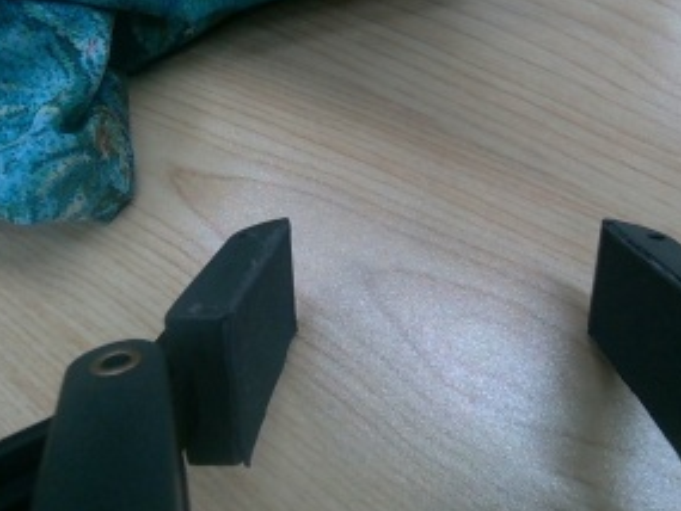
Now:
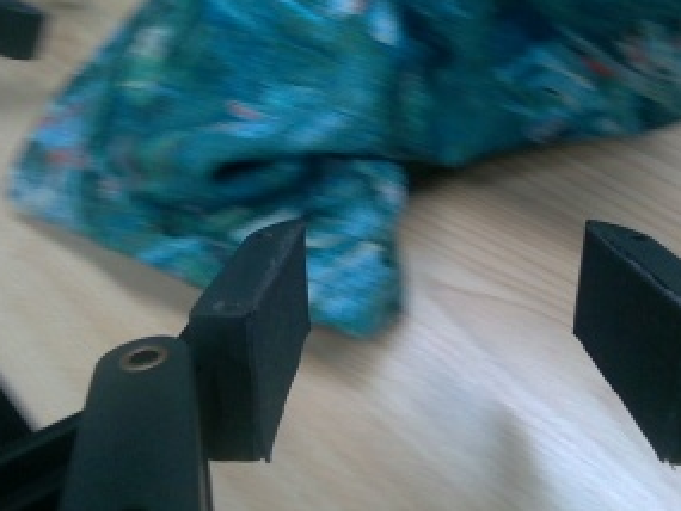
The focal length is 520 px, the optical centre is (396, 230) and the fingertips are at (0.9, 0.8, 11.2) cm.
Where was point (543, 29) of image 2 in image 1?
out of view
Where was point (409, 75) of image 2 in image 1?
out of view
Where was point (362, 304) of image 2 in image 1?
[26, 182]
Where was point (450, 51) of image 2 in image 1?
out of view
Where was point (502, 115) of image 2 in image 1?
out of view
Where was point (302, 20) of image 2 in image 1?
out of view
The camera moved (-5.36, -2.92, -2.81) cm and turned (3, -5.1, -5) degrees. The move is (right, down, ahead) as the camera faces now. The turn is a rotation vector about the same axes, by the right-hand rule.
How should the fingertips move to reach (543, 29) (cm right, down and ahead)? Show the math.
Match in image 1: out of view, so can't triangulate
Estimated depth: about 15.7 cm
Right of the camera = (x - centre x) * depth / focal length = (543 - 396) * 15.7 / 520 = 4.4 cm
Down from the camera = (y - centre y) * depth / focal length = (29 - 230) * 15.7 / 520 = -6.1 cm
From the fingertips = (right, down, depth) - fingertips = (4.4, -6.1, 15.7) - (0.9, 0.8, 11.2) = (3.5, -6.9, 4.5) cm
Is that point where the fingertips would close? no
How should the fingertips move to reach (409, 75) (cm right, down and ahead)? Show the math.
Match in image 1: out of view, so can't triangulate
Estimated depth: about 15.6 cm
Right of the camera = (x - centre x) * depth / focal length = (409 - 396) * 15.6 / 520 = 0.4 cm
Down from the camera = (y - centre y) * depth / focal length = (75 - 230) * 15.6 / 520 = -4.7 cm
From the fingertips = (right, down, depth) - fingertips = (0.4, -4.7, 15.6) - (0.9, 0.8, 11.2) = (-0.5, -5.5, 4.4) cm
Is that point where the fingertips would close? no
